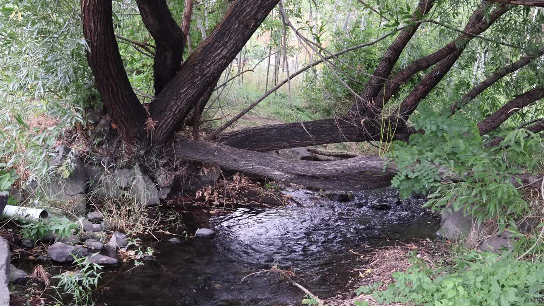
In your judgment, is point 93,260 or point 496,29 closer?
point 93,260

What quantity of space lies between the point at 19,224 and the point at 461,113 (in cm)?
440

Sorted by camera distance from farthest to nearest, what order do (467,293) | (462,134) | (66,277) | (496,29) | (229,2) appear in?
1. (229,2)
2. (496,29)
3. (462,134)
4. (66,277)
5. (467,293)

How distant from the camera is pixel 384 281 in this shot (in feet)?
10.9

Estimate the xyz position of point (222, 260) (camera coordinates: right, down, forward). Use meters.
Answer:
(-0.45, 0.98, 3.77)

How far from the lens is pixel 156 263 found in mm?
3592

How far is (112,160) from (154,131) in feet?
1.87

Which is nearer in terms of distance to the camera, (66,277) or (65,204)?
(66,277)

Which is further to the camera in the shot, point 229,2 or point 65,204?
point 229,2

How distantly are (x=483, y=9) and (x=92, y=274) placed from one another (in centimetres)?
436

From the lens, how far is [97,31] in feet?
12.3

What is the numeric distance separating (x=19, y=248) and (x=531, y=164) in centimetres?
408

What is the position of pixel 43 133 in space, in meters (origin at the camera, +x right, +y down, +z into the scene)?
(-2.15, -0.18, 3.91)

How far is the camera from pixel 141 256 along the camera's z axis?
3.65 metres

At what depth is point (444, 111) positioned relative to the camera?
3930mm

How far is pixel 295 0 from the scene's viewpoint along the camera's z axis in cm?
652

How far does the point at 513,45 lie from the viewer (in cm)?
429

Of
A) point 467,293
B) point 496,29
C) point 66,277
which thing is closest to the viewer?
point 467,293

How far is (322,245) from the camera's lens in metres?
4.25

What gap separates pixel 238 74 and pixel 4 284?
3.52 meters

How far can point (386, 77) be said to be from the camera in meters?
5.25

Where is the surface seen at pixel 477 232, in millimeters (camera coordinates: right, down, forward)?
(1871, 720, 3770)

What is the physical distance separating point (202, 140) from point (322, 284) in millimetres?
2392
